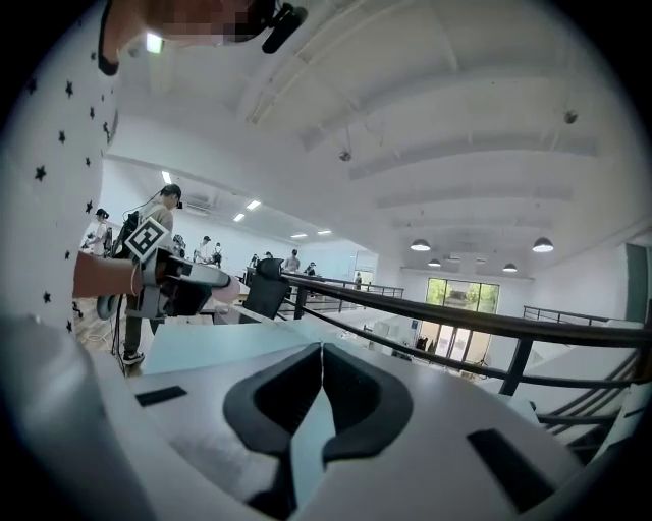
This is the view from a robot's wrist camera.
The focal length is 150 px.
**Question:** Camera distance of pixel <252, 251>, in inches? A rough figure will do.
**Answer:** Maybe 217 in.

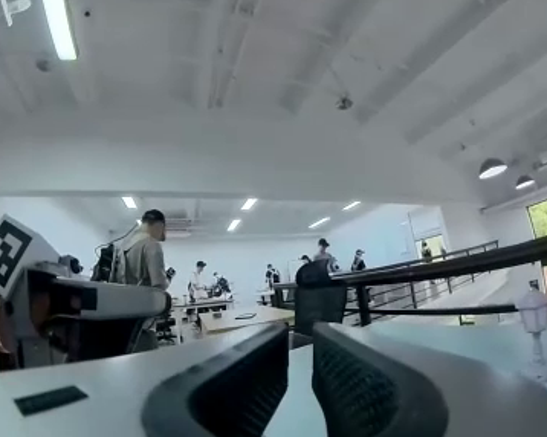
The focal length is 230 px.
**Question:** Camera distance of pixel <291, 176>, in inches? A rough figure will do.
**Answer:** Maybe 126 in.

